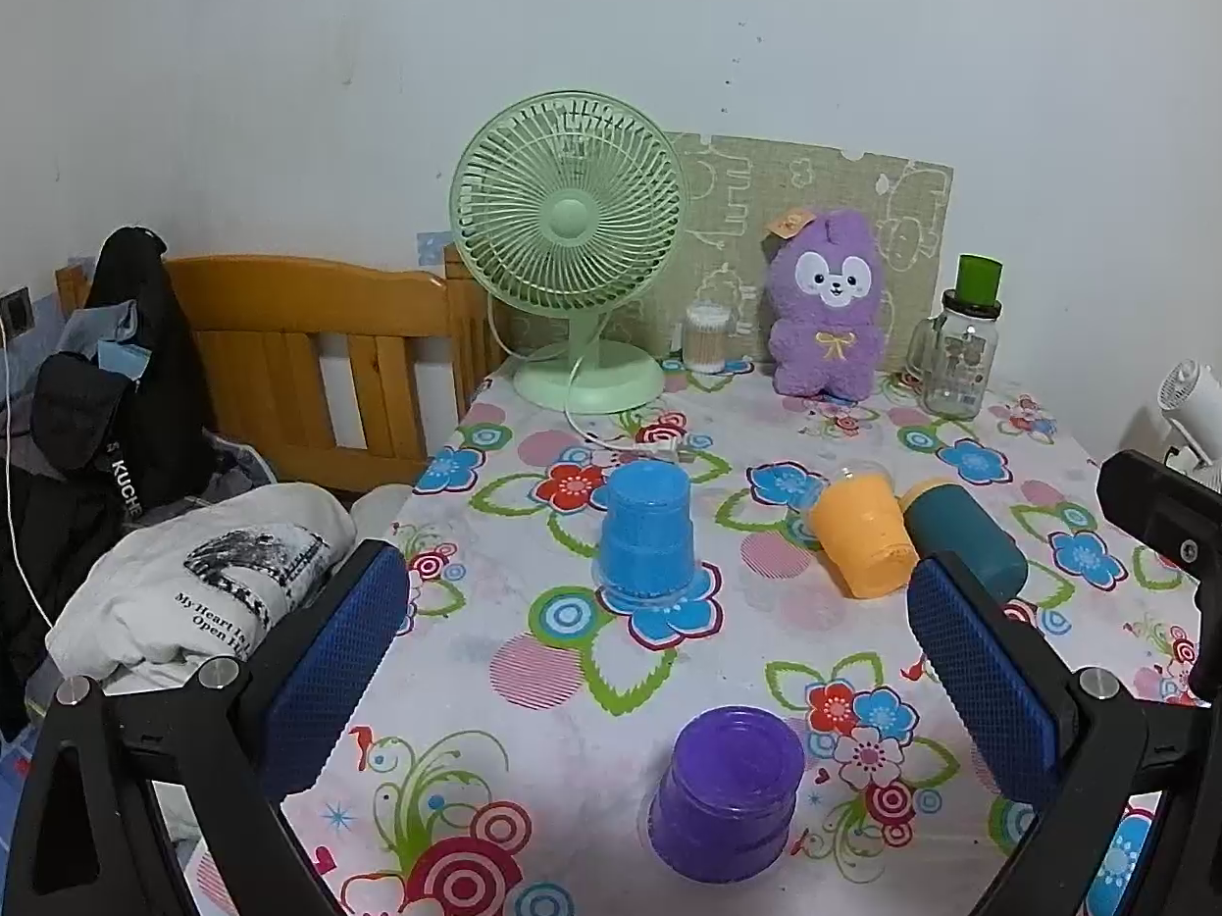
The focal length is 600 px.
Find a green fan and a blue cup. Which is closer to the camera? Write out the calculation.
Green fan: pixel (569, 194), depth ≈ 50.4 cm
Blue cup: pixel (645, 539), depth ≈ 37.0 cm
Comparison: 37.0 < 50.4
Closer: blue cup
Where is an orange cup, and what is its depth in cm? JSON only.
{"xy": [857, 522], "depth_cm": 38.8}
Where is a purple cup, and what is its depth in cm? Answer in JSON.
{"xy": [722, 810], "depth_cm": 18.1}
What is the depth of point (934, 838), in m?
0.213
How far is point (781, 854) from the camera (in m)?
0.217
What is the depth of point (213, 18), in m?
0.601
